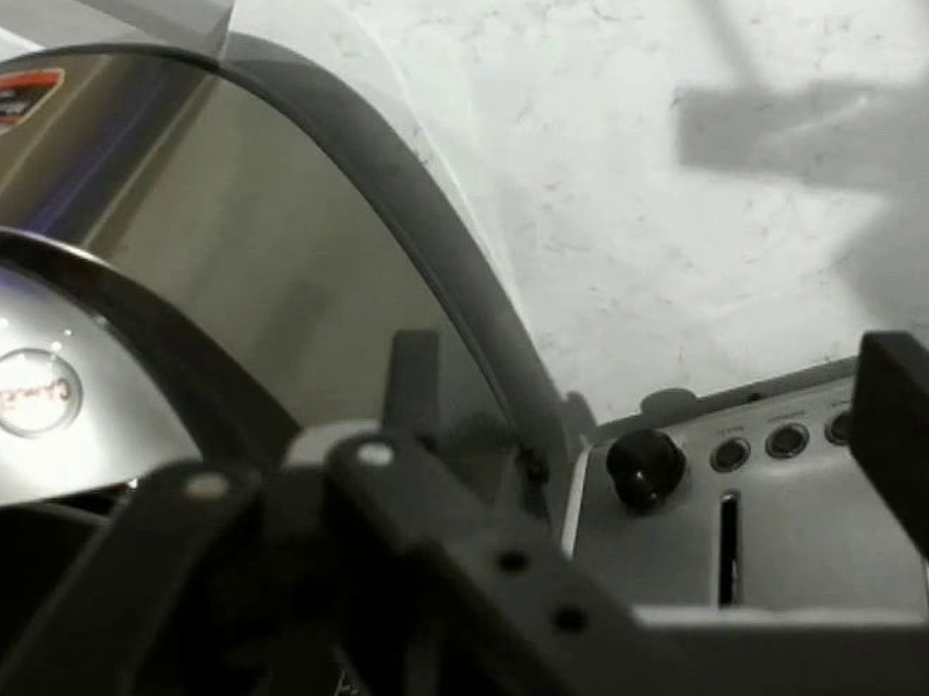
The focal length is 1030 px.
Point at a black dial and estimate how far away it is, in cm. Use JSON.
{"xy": [646, 461], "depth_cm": 39.1}
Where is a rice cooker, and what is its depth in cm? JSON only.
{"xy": [97, 282], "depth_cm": 25.3}
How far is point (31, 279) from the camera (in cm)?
24.8
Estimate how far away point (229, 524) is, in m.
0.107
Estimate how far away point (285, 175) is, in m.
0.319
